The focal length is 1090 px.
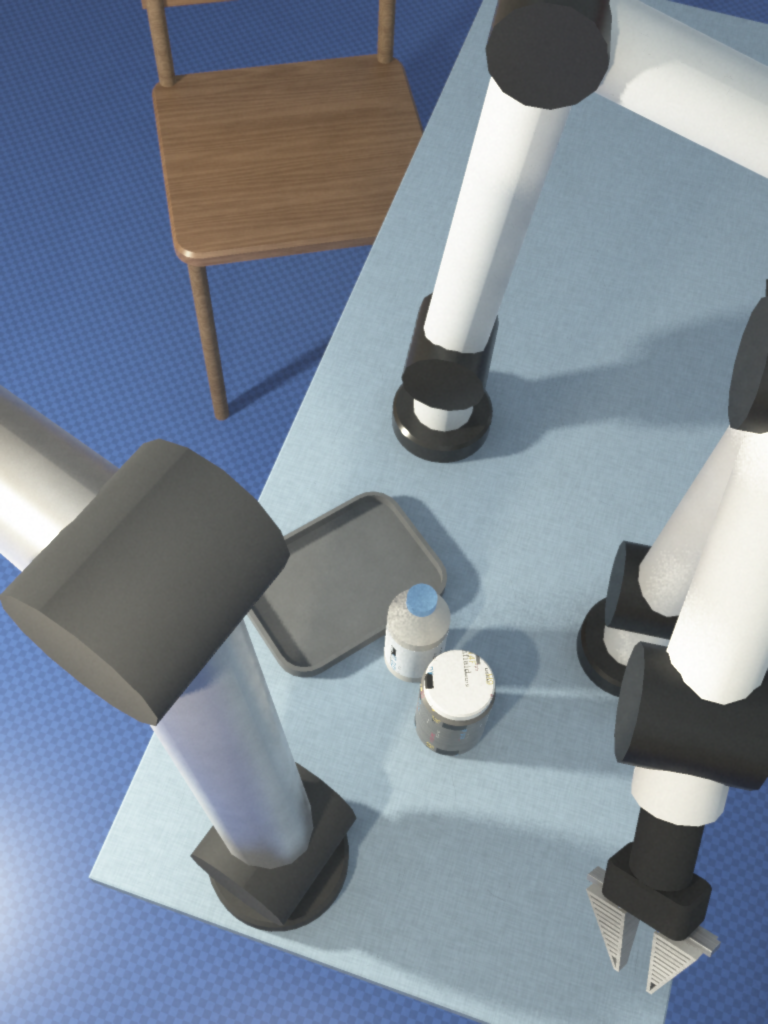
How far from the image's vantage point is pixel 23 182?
236.6 centimetres

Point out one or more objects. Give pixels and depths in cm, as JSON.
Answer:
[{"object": "bottle", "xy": [415, 632], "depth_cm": 108.1}, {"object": "tray", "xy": [342, 583], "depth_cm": 123.2}]

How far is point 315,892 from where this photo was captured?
1038 millimetres

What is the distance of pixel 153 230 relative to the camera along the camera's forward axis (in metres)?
2.311

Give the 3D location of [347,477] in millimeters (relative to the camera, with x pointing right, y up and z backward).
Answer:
(-44, 41, -1304)

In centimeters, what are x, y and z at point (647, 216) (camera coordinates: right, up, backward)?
(36.9, 41.4, -152.7)

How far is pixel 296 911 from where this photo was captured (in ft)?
3.376

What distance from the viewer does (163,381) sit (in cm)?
212.3

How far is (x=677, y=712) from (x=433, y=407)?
581 mm

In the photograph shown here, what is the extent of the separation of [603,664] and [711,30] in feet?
3.680

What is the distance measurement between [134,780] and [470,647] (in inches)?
15.07

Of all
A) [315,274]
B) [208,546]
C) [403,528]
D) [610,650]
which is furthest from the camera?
[315,274]

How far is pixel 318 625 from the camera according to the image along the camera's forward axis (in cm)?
120.6

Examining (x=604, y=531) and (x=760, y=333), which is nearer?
(x=760, y=333)

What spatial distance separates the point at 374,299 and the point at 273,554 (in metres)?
0.905

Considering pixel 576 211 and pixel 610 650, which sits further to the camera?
pixel 576 211

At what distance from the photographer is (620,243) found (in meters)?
1.501

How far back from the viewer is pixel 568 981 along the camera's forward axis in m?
1.040
